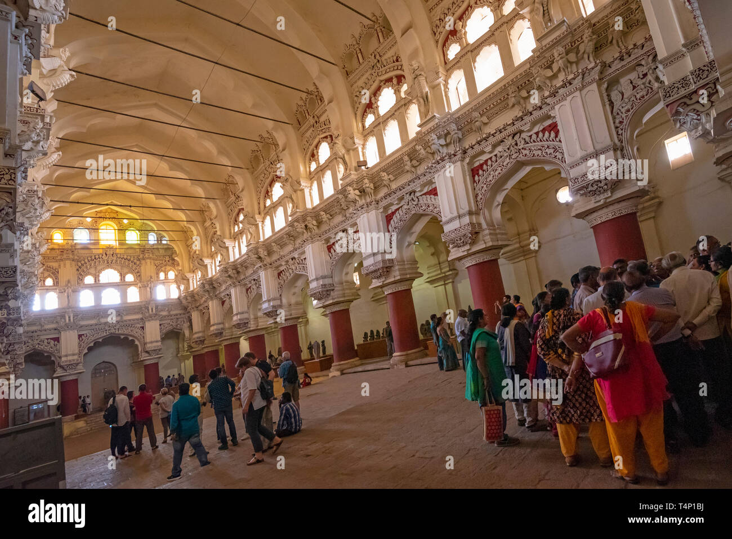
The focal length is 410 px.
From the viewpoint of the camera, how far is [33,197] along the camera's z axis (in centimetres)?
923

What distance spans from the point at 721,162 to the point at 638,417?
15.5 ft

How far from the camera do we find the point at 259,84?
48.1ft

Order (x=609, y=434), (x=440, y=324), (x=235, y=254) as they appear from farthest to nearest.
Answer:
(x=235, y=254) > (x=440, y=324) > (x=609, y=434)

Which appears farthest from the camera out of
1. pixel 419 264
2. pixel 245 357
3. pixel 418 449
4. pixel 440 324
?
pixel 419 264

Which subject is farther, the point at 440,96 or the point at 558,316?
the point at 440,96

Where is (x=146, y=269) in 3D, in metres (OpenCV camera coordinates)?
(-13.61, 0.00, 25.58)

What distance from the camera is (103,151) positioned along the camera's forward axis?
1786 centimetres

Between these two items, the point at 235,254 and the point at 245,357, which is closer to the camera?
the point at 245,357

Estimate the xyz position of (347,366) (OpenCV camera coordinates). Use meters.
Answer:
(-0.61, 3.22, 13.74)

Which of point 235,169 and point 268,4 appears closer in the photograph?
point 268,4

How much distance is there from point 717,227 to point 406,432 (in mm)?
8788

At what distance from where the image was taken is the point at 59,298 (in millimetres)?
22688

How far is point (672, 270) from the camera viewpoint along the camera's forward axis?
3932 millimetres

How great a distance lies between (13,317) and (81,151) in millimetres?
9384

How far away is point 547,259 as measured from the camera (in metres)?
12.5

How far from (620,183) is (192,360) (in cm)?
2535

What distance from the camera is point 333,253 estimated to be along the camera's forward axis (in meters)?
14.1

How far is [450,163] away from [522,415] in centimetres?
671

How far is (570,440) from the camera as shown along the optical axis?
3.24 meters

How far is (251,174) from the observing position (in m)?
18.5

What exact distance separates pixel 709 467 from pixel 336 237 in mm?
11766

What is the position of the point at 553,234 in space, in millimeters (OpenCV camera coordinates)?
(5609, -1060, 12344)
